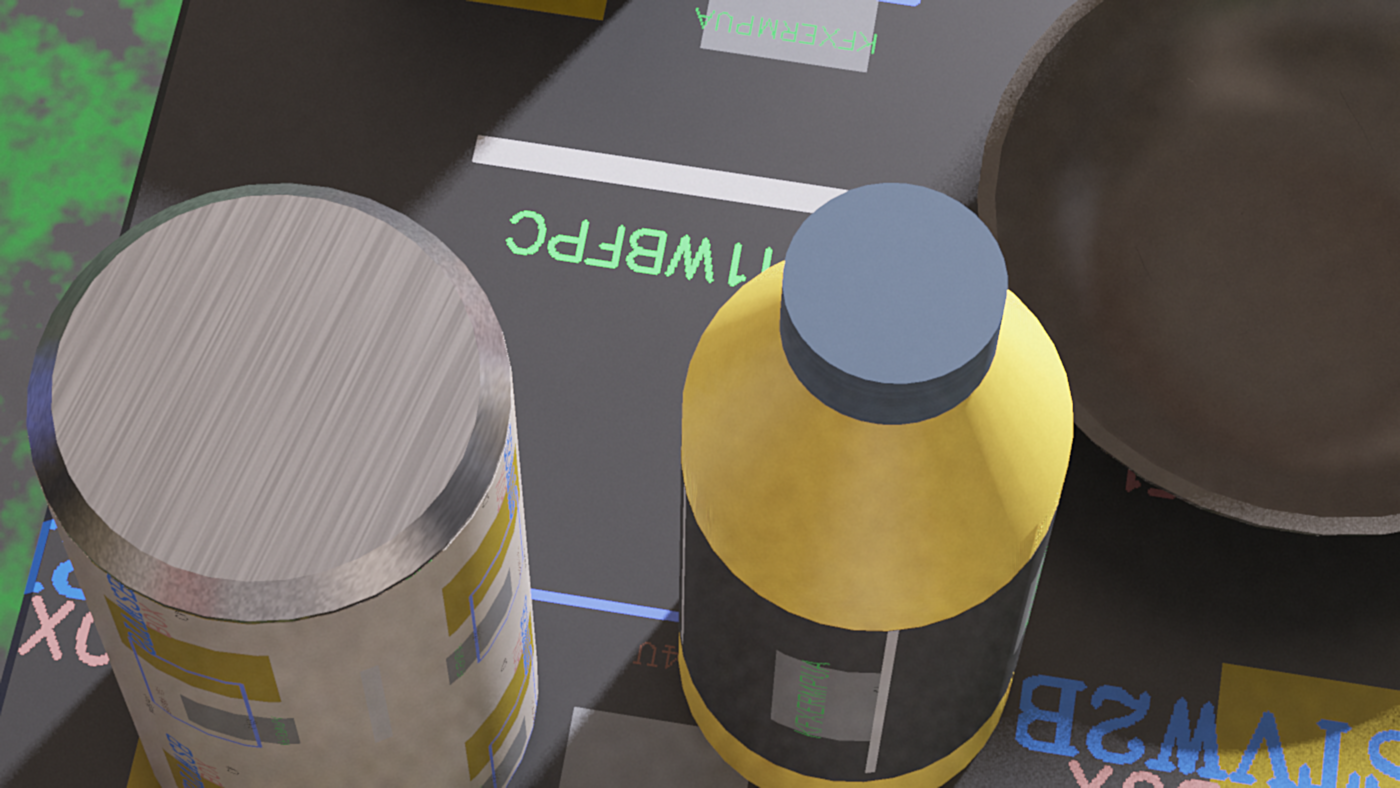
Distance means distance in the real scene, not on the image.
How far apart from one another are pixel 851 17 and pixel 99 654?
0.179 meters

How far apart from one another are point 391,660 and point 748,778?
10.7cm

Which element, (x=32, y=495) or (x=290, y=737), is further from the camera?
(x=32, y=495)

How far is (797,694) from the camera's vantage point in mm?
531

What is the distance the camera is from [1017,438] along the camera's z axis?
486 millimetres

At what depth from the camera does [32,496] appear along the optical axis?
1.455 meters

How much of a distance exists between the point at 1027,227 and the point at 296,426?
17.7cm

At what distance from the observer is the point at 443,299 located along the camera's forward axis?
0.478m

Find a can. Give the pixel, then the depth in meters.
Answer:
(294, 494), 0.466 meters

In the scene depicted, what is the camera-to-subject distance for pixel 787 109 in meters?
0.632

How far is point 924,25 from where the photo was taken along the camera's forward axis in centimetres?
64.0

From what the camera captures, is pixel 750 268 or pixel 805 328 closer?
pixel 805 328

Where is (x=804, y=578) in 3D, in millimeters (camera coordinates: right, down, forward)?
(15, 26, 491)

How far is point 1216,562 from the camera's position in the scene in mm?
595

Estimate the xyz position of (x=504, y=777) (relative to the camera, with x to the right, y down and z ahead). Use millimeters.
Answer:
(-32, 62, 567)

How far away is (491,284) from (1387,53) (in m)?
0.165

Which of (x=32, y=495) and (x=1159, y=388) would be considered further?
(x=32, y=495)

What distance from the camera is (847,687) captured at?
0.523 metres
